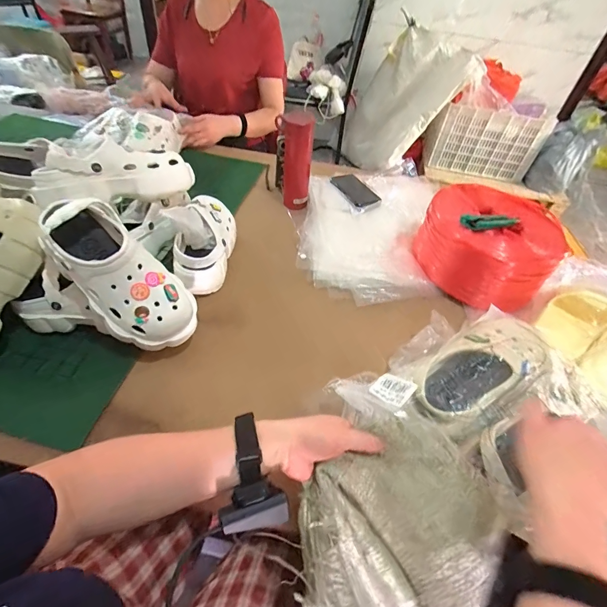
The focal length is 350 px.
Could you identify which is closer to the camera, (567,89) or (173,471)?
(173,471)

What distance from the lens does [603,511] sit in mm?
278

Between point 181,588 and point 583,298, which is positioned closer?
point 181,588

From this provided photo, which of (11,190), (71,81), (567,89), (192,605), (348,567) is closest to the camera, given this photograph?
(348,567)

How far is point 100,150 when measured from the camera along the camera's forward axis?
1.970 ft

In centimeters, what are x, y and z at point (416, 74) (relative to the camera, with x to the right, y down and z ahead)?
(60.5, -123.1, 188.6)

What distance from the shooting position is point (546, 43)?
1848mm

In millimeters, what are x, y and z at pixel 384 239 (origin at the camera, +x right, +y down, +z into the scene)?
(175, -138, 761)

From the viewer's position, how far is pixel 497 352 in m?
0.487

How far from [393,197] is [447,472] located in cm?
68.8

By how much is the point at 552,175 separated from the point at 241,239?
196.5 cm

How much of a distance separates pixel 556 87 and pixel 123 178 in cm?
240.2

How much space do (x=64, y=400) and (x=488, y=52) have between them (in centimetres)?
247.8

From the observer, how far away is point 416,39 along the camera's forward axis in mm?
1832

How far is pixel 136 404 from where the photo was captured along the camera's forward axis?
0.577 meters

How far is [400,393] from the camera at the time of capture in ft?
1.540

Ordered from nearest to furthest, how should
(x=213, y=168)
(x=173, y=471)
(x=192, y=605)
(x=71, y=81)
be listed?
1. (x=173, y=471)
2. (x=192, y=605)
3. (x=213, y=168)
4. (x=71, y=81)

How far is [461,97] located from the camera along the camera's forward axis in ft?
6.056

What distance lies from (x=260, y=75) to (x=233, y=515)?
46.49 inches

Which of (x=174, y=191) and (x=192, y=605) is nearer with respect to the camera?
(x=192, y=605)

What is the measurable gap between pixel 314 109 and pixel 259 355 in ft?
5.861

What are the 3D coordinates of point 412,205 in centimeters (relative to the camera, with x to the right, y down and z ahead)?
(27.8, -24.8, 89.3)

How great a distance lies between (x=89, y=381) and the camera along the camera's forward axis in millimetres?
586
